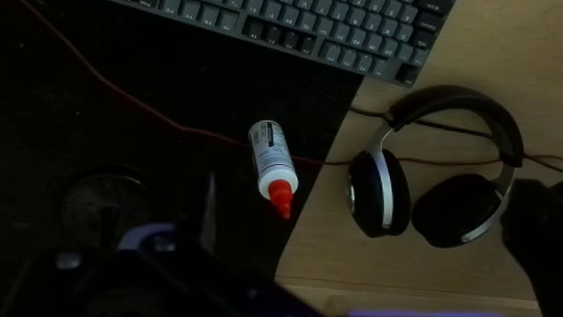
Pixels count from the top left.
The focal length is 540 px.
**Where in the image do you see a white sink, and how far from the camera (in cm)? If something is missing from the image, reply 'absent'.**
absent

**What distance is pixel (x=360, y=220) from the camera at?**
66.1 cm.

